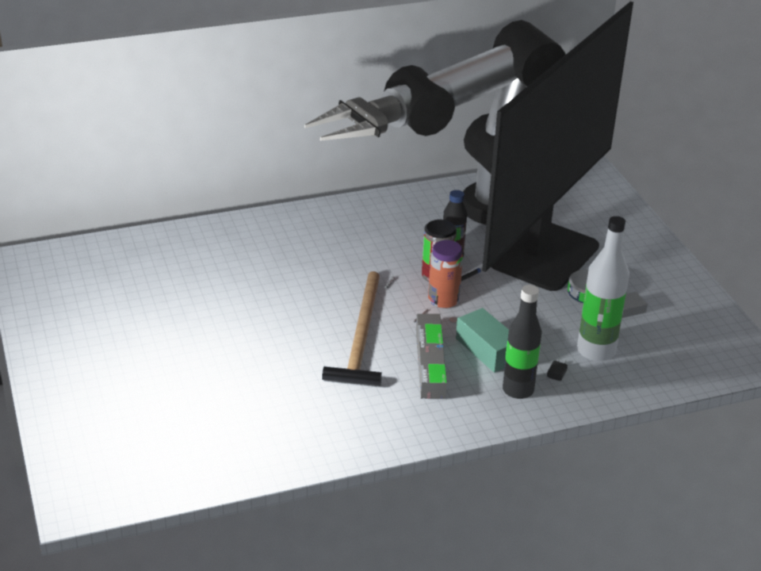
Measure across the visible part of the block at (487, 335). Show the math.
Real size ≈ 7.8 cm
Opposite edges: (472, 352), (499, 322)
Size in pixels = √((499 - 472)² + (352 - 322)²) = 40 px
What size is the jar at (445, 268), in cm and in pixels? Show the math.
Real size ≈ 13.9 cm
Opposite edges: (443, 308), (447, 240)
Size in pixels = √((447 - 443)² + (308 - 240)²) = 68 px
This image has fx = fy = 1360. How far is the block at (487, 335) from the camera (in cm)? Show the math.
Distance = focal length × real size / size in pixels = 1360 × 7.8 / 40 = 265.2 cm
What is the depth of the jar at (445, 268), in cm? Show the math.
Distance = focal length × real size / size in pixels = 1360 × 13.9 / 68 = 278.0 cm
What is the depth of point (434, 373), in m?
2.52
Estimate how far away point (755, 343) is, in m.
2.69
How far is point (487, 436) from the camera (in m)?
2.45
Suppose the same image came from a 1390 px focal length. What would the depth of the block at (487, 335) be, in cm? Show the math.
Distance = focal length × real size / size in pixels = 1390 × 7.8 / 40 = 271.1 cm
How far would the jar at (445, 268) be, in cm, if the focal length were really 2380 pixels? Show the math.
Distance = focal length × real size / size in pixels = 2380 × 13.9 / 68 = 486.5 cm
